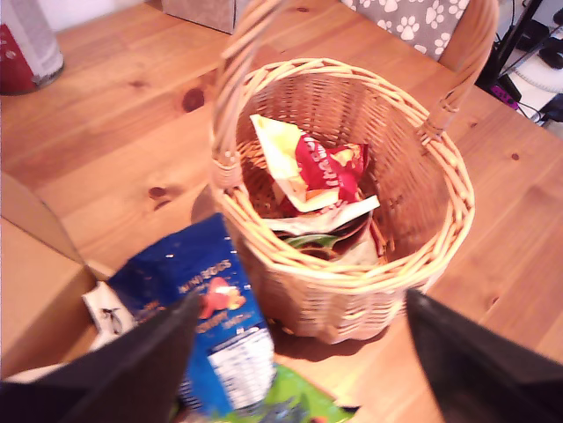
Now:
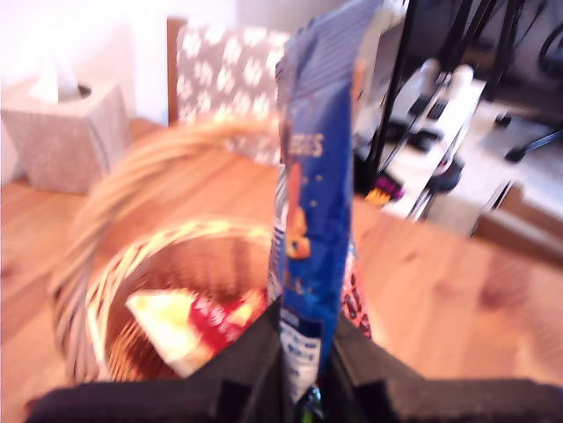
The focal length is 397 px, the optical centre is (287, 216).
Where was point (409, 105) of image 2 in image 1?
[554, 11]
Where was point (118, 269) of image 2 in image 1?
[249, 84]
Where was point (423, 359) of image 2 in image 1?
[498, 245]
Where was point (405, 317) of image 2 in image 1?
[492, 207]
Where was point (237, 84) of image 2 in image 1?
out of view
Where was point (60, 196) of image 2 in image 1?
[187, 24]
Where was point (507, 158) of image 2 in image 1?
out of view
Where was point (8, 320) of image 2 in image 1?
[140, 121]
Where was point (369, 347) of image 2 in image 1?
on the gripper
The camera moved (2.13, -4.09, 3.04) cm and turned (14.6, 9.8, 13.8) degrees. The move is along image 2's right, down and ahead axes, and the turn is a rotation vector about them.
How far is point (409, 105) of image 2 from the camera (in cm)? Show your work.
Same point in image 1: (554, 11)
Lens distortion: small
With the camera's turn undone = (554, 11) rotated by (-14.6, -9.8, -13.8) degrees = (411, 97)
Disparity in y = 97 − 105 = -8 px, too small to triangulate
Estimated depth ≈ 132.8 cm
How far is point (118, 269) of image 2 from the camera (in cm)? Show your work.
Same point in image 1: (249, 84)
Lens distortion: small
With the camera's turn undone = (249, 84) rotated by (-14.6, -9.8, -13.8) degrees = (164, 207)
Disparity in y = 207 − 269 = -62 px
Pixels from centre = 207 − 216 = -9 px
Depth = (focal length × move down − pixels from centre × move ahead) / disparity = (397 × (-4.09) − (-9) × 3.04) / (-62) = (-1623.73 − (-27.36)) / (-62) = -1596.37 / (-62) = 25.7 cm
